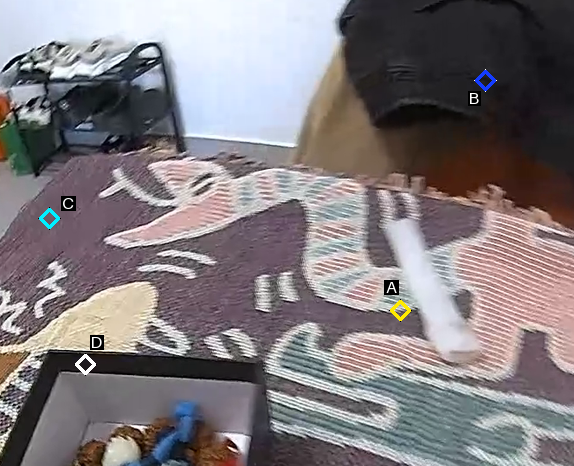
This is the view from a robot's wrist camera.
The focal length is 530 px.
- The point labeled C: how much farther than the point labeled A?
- 9.5cm
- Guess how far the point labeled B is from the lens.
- 47.5cm
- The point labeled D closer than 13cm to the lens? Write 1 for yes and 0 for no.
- 0
